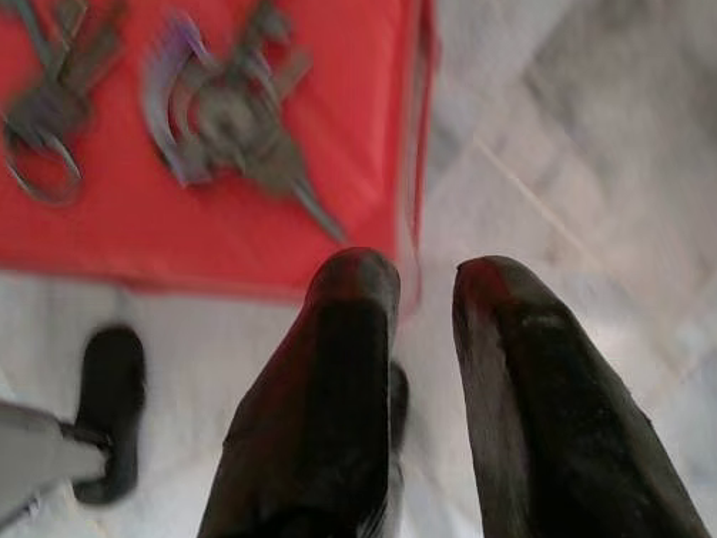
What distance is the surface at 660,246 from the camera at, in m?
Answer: about 0.629 m
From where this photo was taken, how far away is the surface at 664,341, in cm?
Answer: about 63.2 cm
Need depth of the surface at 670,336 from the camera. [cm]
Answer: about 63.2 cm
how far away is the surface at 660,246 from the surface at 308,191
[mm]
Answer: about 559 mm
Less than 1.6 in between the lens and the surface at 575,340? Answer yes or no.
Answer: no
